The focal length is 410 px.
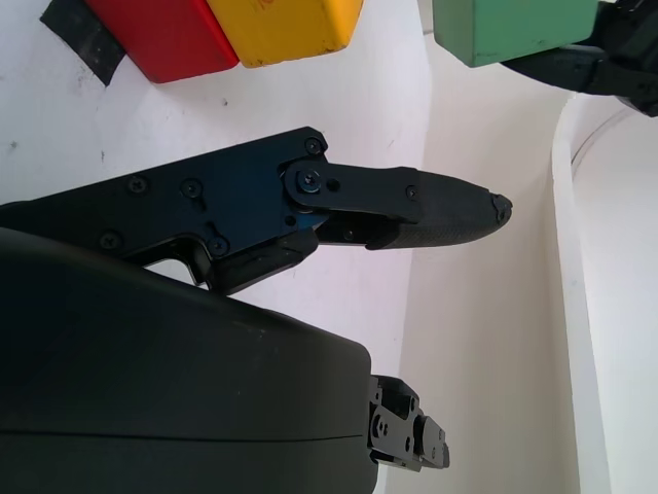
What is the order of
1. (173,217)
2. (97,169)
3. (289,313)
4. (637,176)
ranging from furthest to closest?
(637,176) > (289,313) > (97,169) > (173,217)

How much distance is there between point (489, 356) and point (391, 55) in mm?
523

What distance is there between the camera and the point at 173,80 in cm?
17.8

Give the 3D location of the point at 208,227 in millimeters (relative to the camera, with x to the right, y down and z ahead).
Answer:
(-26, -4, 80)

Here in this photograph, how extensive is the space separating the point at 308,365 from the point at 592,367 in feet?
1.96

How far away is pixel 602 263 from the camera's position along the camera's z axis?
29.81 inches

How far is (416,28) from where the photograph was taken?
30.69 inches

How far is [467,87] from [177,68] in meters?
1.11

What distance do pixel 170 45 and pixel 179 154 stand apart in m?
0.05

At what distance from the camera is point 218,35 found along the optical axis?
0.15 m

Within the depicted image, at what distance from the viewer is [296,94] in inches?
12.52

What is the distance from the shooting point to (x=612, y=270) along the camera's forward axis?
2.452ft

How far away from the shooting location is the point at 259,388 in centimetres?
7.1

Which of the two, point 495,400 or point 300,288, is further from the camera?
point 495,400

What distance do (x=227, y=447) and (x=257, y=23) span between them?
14.0 centimetres

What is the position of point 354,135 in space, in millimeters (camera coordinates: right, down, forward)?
(18, -122, 440)

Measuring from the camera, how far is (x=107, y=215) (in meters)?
0.07

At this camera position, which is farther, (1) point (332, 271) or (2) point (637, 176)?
(2) point (637, 176)

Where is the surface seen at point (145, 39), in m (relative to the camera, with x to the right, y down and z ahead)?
(-0.077, -0.084, 0.161)

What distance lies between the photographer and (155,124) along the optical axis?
18.6 centimetres

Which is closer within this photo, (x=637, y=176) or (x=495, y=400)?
(x=495, y=400)

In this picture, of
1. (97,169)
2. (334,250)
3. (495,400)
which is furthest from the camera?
(495,400)

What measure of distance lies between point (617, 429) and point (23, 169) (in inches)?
30.53
